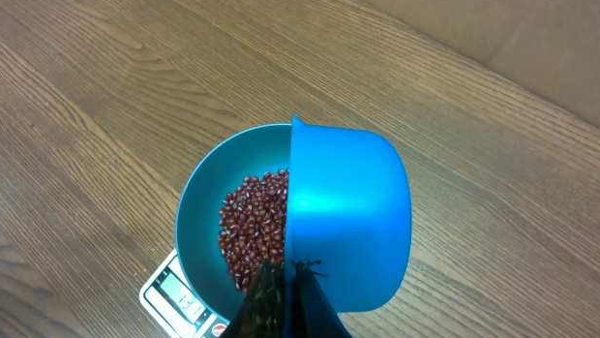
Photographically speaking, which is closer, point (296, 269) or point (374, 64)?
point (296, 269)

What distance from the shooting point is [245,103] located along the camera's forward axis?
0.409m

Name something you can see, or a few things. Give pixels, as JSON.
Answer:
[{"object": "blue scoop", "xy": [349, 221]}]

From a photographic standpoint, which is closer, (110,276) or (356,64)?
(110,276)

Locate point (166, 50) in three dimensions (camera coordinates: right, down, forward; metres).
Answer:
(-0.191, -0.170, 0.443)

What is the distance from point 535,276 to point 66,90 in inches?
24.35

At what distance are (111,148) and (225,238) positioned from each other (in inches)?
8.36

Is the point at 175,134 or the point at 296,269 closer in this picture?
the point at 296,269

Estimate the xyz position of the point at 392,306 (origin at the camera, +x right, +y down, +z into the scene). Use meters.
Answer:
(0.094, 0.140, 0.322)

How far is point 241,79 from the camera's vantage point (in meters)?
0.422

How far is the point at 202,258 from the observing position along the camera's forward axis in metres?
0.275

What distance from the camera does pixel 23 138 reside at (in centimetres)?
40.2

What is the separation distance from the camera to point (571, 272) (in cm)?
32.9

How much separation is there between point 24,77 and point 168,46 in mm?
210

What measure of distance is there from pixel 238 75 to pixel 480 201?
0.339 metres

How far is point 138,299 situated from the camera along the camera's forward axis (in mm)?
330

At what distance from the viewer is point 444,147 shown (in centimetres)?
38.0

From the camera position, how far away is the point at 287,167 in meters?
0.326
